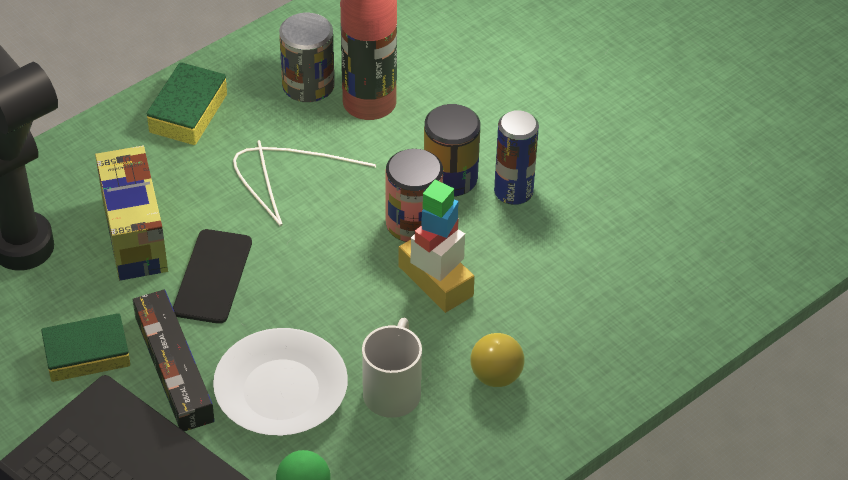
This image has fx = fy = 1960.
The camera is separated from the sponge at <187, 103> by 270 cm.
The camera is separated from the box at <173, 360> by 240 cm.
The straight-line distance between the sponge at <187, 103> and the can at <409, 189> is 38 cm.
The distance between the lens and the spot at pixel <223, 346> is 247 cm.
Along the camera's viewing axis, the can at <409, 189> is 250 cm out.
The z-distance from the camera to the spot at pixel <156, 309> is 246 cm.
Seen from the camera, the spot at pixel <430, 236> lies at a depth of 244 cm.
